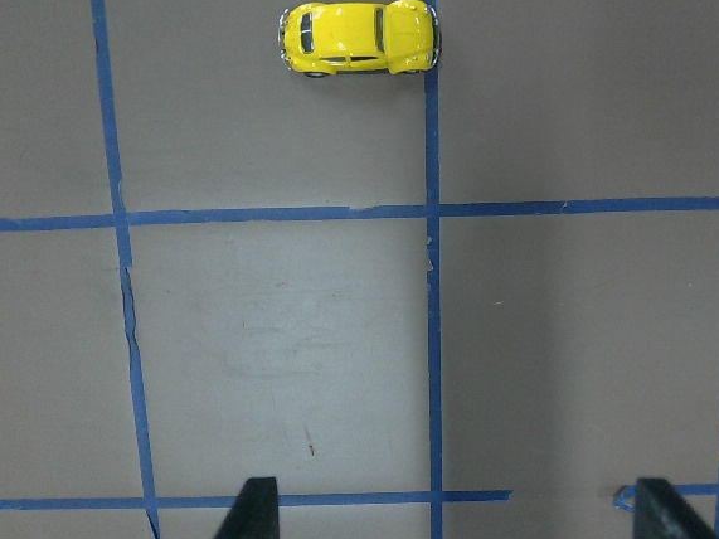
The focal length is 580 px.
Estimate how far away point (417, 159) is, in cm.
44.7
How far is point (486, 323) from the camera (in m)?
0.469
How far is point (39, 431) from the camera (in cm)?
48.5
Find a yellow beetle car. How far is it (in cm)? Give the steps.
Pixel: (331, 39)
Endpoints: (278, 41), (438, 35)
Size in the image = √((438 − 278)² + (41 − 35)²) = 160 px
Real size ≈ 11.5 cm
Depth = focal length × real size / size in the image = 580 × 11.5 / 160 = 41.7 cm
